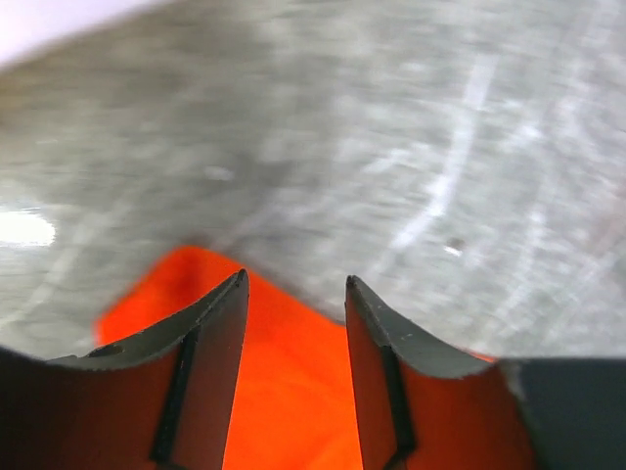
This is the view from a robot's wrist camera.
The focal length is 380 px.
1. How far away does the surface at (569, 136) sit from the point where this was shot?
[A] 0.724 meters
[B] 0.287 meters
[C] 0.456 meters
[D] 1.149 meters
[B]
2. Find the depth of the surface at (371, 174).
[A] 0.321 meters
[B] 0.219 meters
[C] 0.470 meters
[B]
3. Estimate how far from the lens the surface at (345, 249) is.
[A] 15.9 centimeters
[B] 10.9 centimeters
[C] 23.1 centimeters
[C]
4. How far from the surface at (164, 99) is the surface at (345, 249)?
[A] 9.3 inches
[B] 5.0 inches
[B]
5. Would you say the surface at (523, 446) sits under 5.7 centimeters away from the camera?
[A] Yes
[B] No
[A]
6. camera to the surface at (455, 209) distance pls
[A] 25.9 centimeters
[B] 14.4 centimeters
[A]
